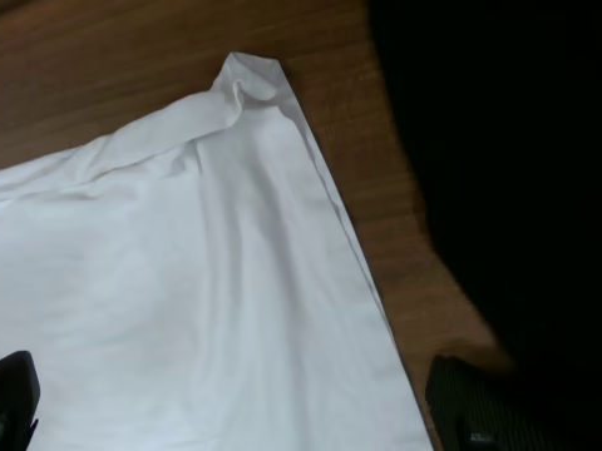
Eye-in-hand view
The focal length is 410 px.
In image terms, is the white fabric near (148,257) left of the end effector? Return JSON.
=> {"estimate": true}
Does the black garment near (513,75) lie left or right of the jaws? Return JSON.
=> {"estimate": "right"}
how far is the white fabric near (148,257) in front of gripper along the direction its pointing
I need it in cm. Return JSON.
=> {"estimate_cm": 20.3}
How far does the hand need to go straight ahead to be even with the black garment near (513,75)? I need it in cm. Return JSON.
=> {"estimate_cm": 19.9}
